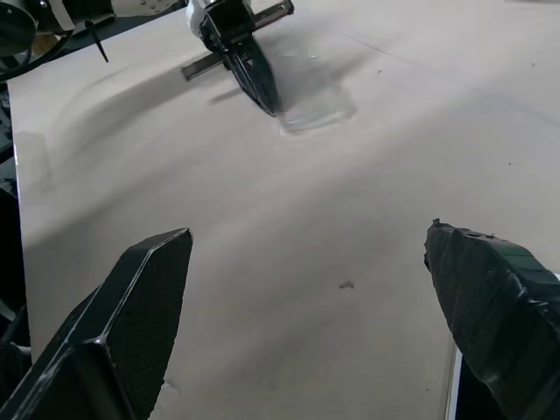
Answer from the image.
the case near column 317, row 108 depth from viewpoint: 30.6 centimetres
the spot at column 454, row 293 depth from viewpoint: 8.6 centimetres
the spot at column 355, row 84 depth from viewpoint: 32.0 centimetres
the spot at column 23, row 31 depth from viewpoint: 29.9 centimetres
